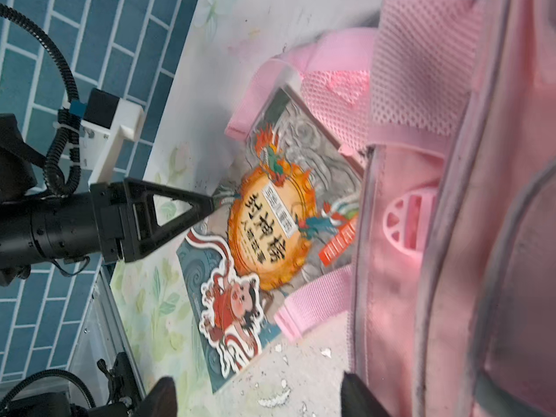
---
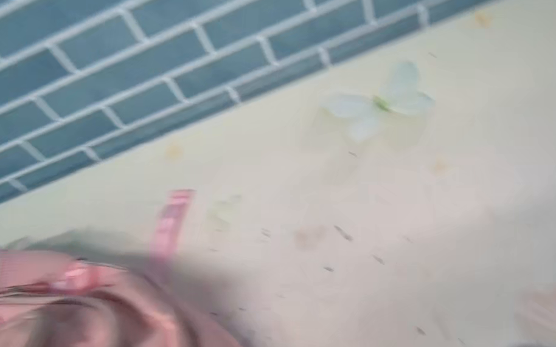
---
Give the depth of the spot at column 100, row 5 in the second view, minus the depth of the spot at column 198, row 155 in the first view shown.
9.7 centimetres.
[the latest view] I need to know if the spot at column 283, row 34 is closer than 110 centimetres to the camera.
Yes.
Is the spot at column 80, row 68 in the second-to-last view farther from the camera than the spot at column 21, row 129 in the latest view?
No.
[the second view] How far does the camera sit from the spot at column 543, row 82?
38.7 centimetres.
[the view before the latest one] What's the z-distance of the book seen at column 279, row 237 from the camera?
25.3 centimetres.
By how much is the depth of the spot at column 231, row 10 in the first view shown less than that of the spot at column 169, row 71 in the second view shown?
15.3 centimetres.
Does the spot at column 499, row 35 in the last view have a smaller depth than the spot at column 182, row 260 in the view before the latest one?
No.
